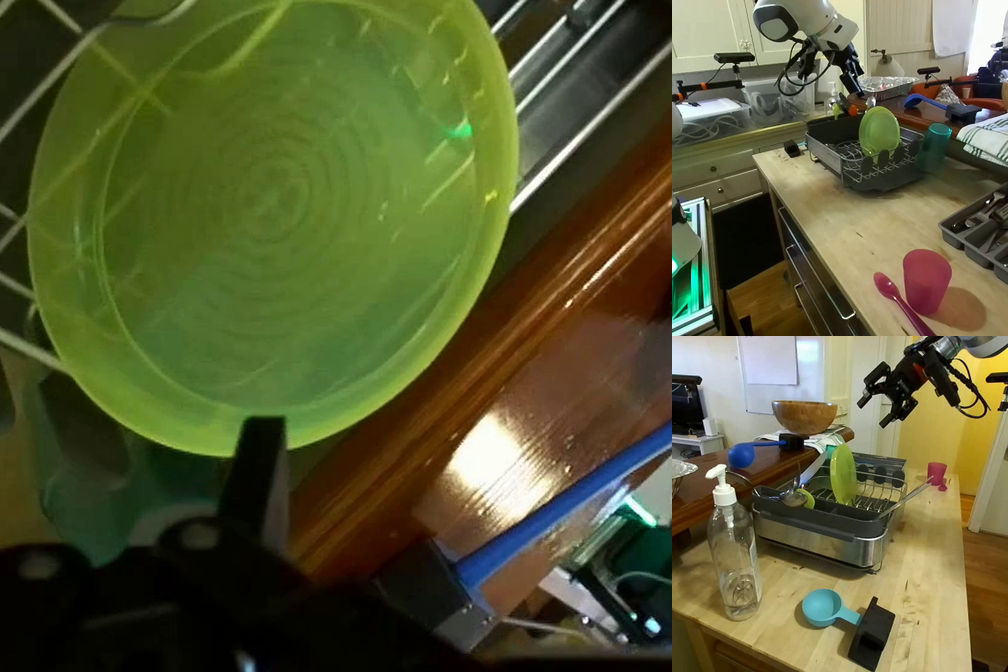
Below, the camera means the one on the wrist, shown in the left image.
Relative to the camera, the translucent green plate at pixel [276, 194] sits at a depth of 321 millimeters.
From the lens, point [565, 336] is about 459 millimeters away.
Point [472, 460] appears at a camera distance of 480 millimeters.
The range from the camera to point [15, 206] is 362 millimeters.
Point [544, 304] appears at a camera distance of 450 millimeters.
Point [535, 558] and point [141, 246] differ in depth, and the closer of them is point [141, 246].
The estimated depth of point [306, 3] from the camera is 321 millimeters.
